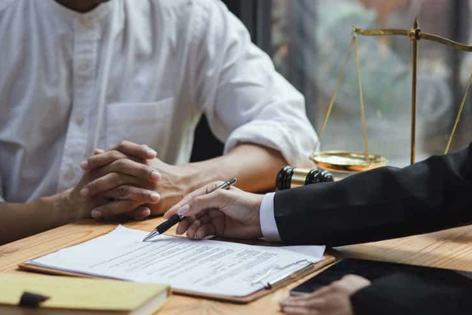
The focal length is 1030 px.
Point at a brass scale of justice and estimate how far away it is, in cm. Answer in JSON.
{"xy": [375, 159], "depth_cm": 170.3}
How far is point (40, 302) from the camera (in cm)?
106.0
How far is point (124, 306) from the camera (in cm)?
104.6
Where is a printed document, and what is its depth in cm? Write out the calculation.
Location: (180, 261)
Opposite edges: (29, 261), (322, 258)
Size in the image = sqrt((322 - 29)^2 + (261 - 258)^2) = 293 px
Real size ≈ 35.5 cm
Depth = focal length * real size / size in the image = 1030 * 35.5 / 293 = 124.8 cm
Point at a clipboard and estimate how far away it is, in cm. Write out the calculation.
Location: (264, 280)
Opposite edges: (18, 265), (331, 262)
Size in the image = sqrt((331 - 18)^2 + (265 - 262)^2) = 313 px
Real size ≈ 35.9 cm
Depth = focal length * real size / size in the image = 1030 * 35.9 / 313 = 118.1 cm
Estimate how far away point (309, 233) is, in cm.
131.3
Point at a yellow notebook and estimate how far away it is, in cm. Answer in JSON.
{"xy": [58, 299], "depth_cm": 107.2}
